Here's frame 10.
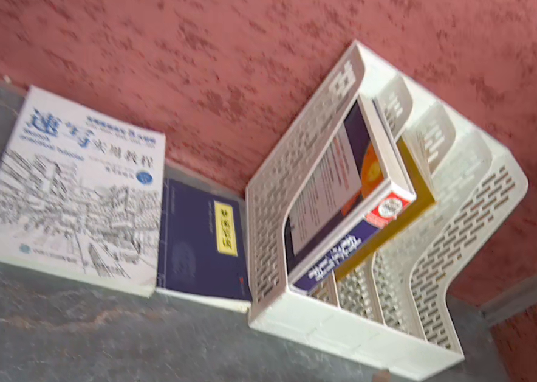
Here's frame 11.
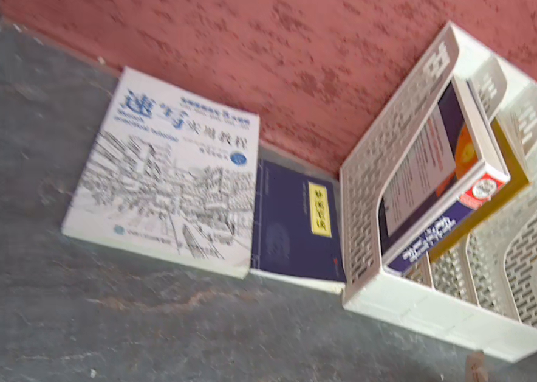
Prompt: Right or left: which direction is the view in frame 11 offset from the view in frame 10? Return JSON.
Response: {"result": "left"}

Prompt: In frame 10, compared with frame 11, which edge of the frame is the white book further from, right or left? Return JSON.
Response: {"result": "right"}

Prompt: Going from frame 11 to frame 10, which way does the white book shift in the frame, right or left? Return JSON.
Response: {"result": "left"}

